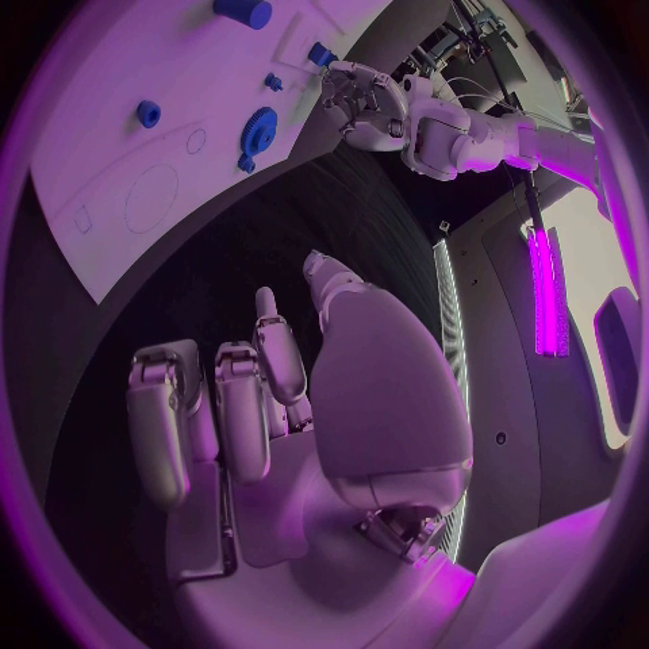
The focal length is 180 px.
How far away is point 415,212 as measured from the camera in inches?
89.05

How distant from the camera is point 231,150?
0.18 metres

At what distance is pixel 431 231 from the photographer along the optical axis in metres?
2.33

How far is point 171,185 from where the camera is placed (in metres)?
0.13

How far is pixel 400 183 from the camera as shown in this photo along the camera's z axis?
211.4 centimetres

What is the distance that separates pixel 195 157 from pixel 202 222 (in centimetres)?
13.5

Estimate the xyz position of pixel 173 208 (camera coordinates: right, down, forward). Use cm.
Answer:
(-16.8, -10.8, 15.5)

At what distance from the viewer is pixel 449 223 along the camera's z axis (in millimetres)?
2183

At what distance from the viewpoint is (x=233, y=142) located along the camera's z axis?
0.551ft

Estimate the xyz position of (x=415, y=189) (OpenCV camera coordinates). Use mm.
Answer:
(1363, -1523, 2102)

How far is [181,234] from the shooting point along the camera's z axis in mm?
219

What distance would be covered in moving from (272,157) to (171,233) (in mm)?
213

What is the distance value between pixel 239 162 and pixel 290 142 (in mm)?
146

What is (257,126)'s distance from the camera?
16.8 centimetres

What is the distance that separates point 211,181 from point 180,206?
0.05m

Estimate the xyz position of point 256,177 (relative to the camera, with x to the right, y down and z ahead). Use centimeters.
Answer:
(-13.1, -24.6, 32.2)
